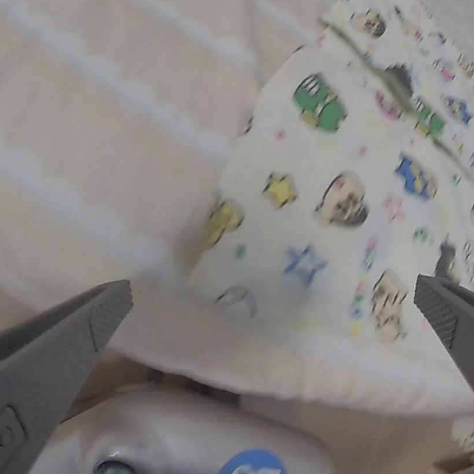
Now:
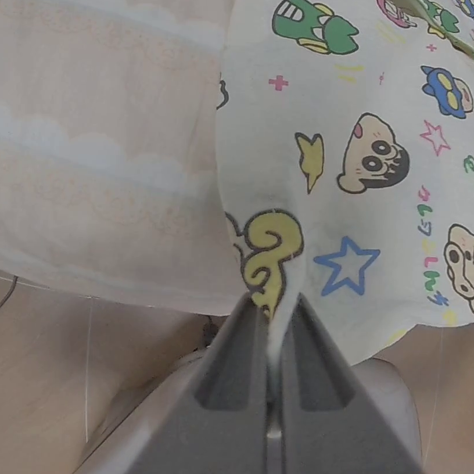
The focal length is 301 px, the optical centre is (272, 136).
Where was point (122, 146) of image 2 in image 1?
[126, 225]
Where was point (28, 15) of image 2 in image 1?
[73, 87]
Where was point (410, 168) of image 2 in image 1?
moved
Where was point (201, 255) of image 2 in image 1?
[167, 324]
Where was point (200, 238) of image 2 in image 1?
[170, 311]
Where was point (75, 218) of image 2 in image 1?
[74, 270]
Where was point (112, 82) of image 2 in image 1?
[130, 169]
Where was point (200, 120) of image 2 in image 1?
[192, 218]
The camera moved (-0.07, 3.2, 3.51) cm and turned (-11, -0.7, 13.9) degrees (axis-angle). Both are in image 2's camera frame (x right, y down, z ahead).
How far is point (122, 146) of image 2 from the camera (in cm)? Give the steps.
Same point in image 1: (126, 225)
Lens distortion: too large to triangulate
Depth ≈ 12.7 cm
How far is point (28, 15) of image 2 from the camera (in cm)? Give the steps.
Same point in image 1: (73, 87)
Lens distortion: too large to triangulate
Depth ≈ 12.4 cm
